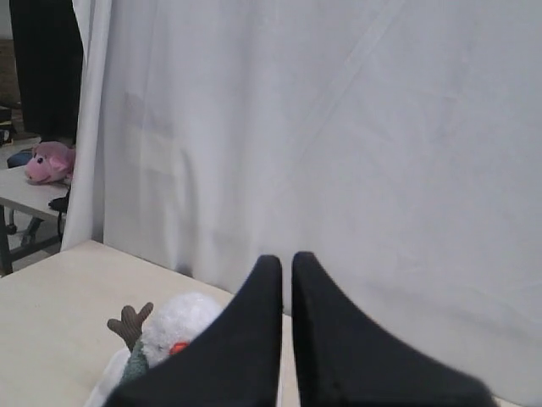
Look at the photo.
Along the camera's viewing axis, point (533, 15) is 54.4 centimetres out.
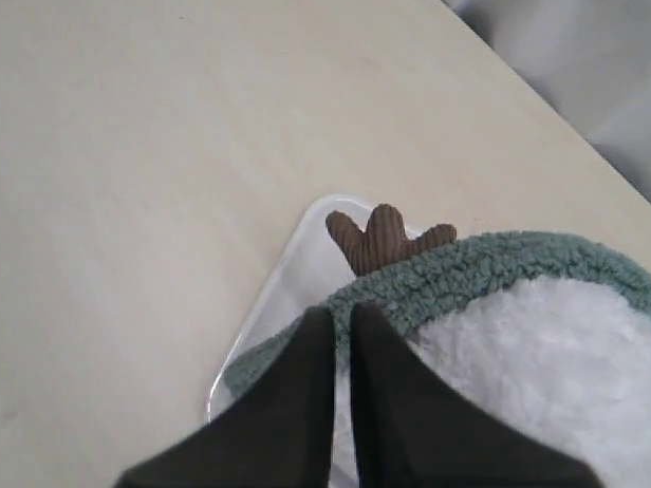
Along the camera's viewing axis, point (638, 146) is 45.1 centimetres out.
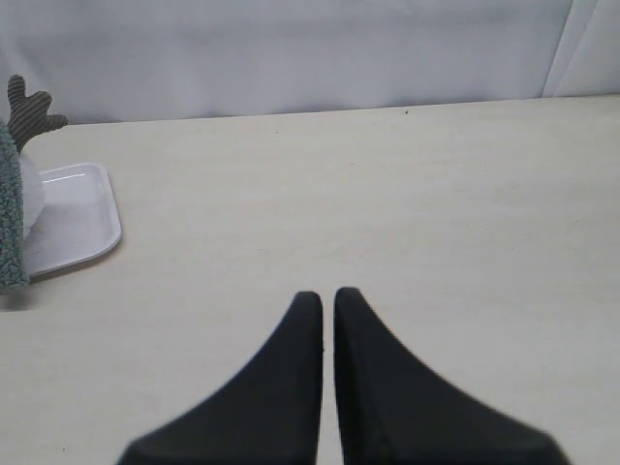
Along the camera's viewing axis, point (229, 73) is 67.5 centimetres out.
